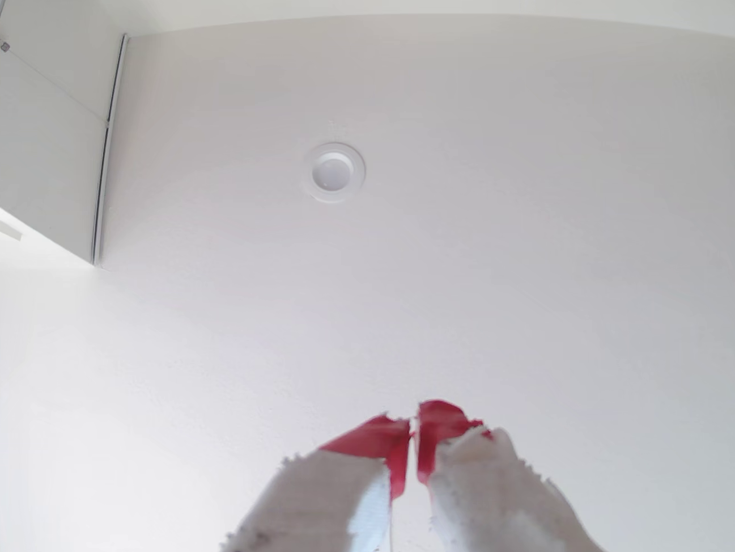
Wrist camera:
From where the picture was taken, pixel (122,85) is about 107cm away.
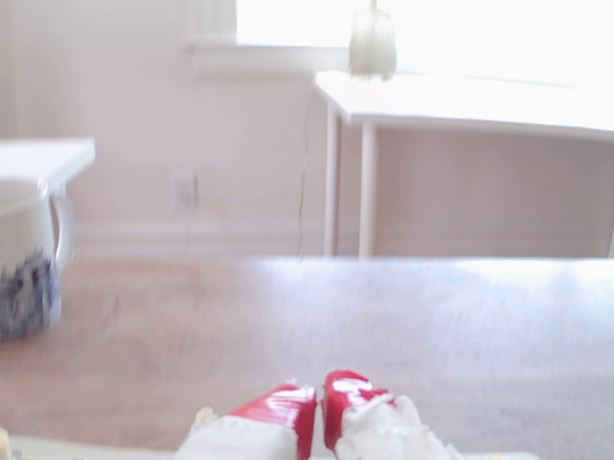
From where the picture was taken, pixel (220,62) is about 211cm away.
